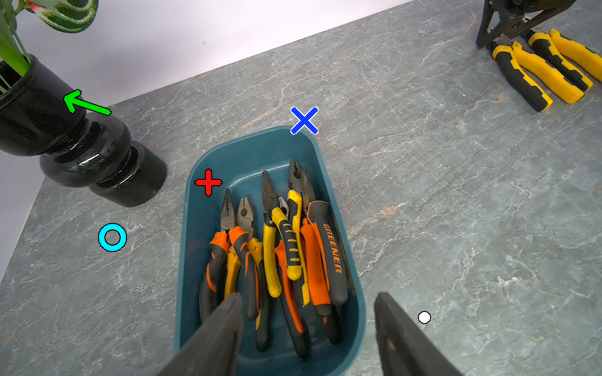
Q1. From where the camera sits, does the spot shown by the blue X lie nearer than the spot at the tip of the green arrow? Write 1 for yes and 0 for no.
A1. 0

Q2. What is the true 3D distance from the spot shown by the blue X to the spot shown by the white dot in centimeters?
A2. roughly 29.6 cm

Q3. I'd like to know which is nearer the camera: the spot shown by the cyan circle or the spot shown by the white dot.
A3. the spot shown by the white dot

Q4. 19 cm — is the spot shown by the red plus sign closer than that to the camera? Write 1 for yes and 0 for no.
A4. 0

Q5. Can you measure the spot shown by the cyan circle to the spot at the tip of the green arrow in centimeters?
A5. roughly 18.8 cm

